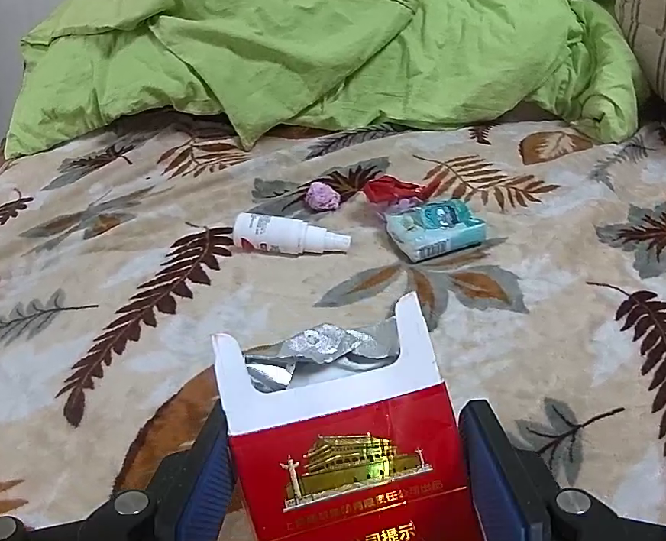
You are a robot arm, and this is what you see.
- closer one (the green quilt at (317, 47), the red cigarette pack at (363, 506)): red cigarette pack
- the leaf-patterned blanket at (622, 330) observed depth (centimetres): 29.5
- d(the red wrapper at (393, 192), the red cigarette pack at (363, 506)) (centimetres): 33.9
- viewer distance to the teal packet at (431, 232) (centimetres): 38.6
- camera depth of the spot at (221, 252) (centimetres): 40.5
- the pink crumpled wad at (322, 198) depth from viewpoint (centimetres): 45.5
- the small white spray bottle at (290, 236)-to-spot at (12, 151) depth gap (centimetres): 25.8
